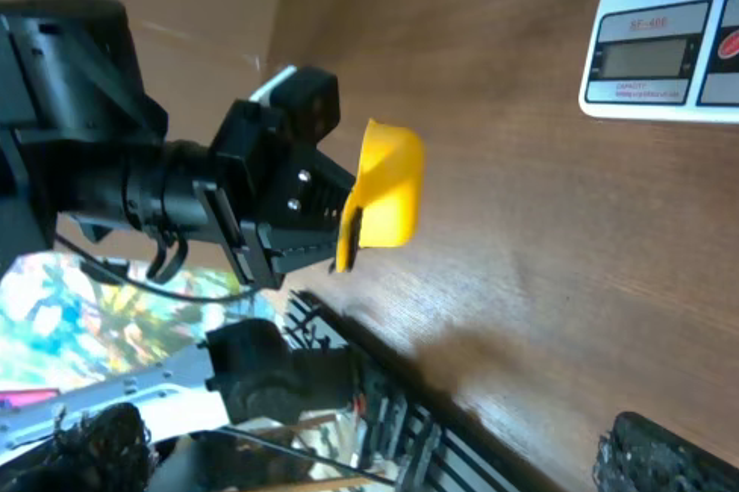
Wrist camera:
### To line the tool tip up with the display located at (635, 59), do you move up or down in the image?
up

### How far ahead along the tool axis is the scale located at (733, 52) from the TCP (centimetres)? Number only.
20.5

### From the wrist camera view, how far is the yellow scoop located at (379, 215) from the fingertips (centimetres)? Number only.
15.0

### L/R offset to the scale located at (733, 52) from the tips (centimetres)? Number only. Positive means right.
18.3

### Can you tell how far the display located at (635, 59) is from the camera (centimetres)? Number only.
29.9

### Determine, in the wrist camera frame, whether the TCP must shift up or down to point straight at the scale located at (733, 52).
up

